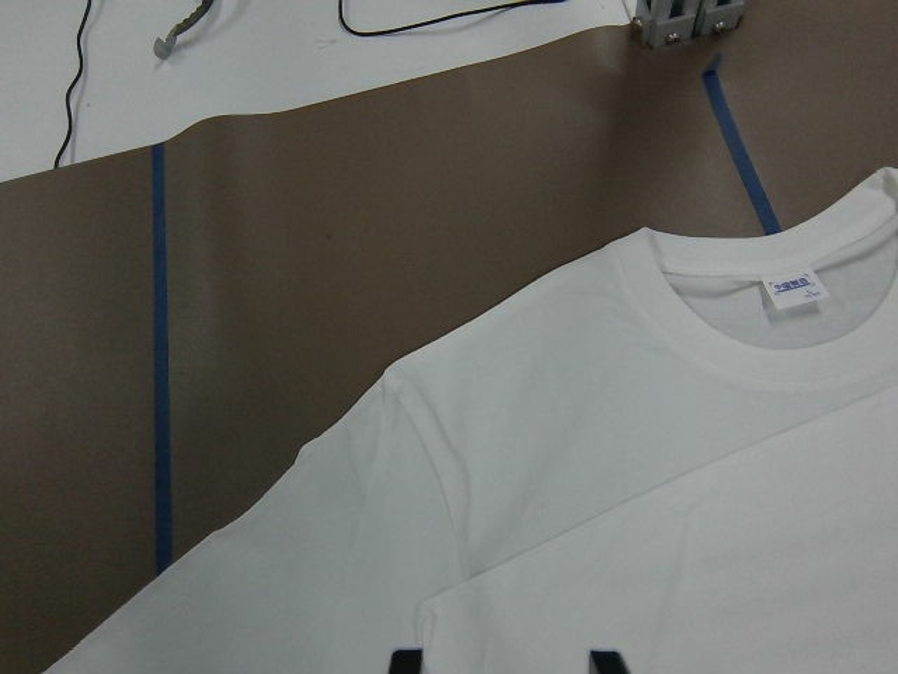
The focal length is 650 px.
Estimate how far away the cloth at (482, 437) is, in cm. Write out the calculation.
Real size ≈ 13.3 cm
Endpoints: (430, 344), (541, 543)
Size in the image = √((541 − 430)² + (543 − 344)²) = 228 px
Depth = focal length × real size ÷ size in the image = 650 × 13.3 ÷ 228 = 37.9 cm
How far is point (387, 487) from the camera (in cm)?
37.4
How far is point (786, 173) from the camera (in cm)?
41.3
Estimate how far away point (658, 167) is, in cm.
42.7
